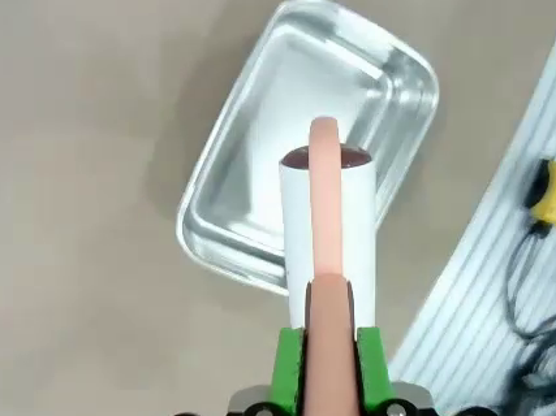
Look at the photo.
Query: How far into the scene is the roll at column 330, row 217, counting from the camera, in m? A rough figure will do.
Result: 0.16
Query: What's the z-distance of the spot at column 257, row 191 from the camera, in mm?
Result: 351
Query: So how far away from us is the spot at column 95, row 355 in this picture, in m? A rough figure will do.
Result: 0.36
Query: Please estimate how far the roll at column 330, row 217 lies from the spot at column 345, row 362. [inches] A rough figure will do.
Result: 2
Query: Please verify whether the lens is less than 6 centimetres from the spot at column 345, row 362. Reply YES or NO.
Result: NO
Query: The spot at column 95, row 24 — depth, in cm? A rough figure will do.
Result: 29
